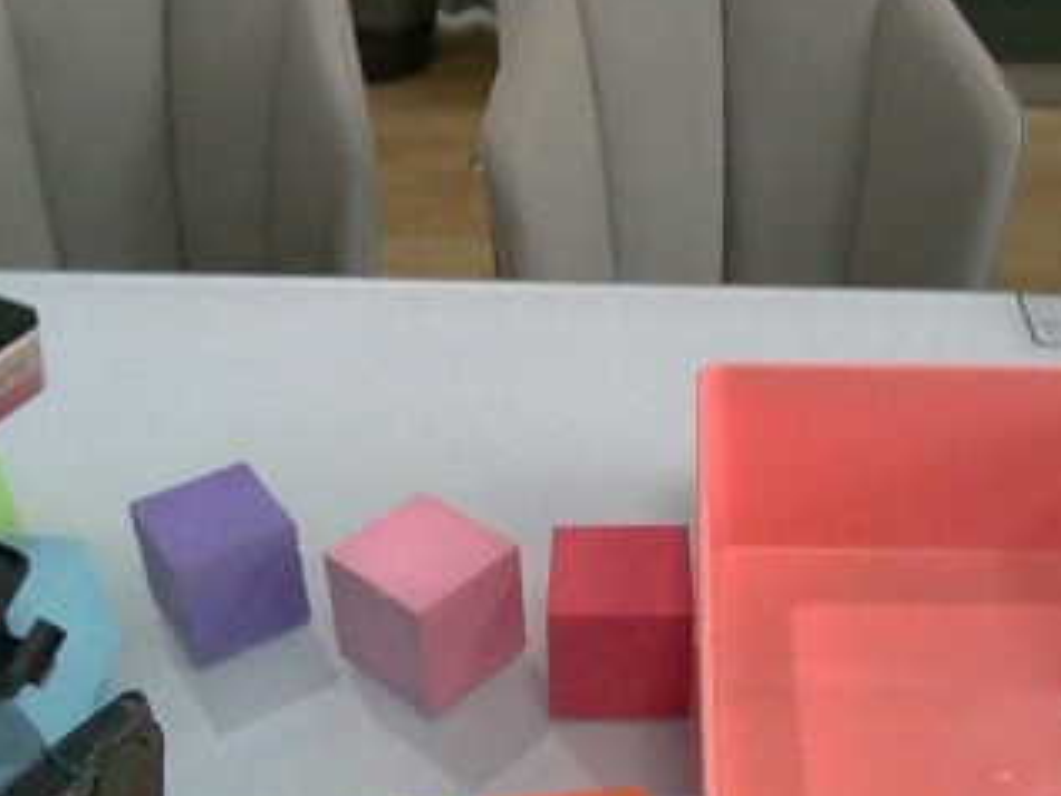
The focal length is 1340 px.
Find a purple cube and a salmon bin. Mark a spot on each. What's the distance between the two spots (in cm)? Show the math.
Purple cube: at (219, 540), depth: about 59.2 cm
Salmon bin: at (1022, 607), depth: about 63.5 cm
Offset across the image: about 37.2 cm
Depth offset = 63.5 - 59.2 = 4.3 cm
Straight-line distance = sqrt(offset across the image^2 + depth offset^2) = sqrt(37.2^2 + 4.3^2) = 37.4 cm
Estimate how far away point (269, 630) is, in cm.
62.4
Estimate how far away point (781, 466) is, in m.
0.65
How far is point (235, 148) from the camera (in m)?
1.22
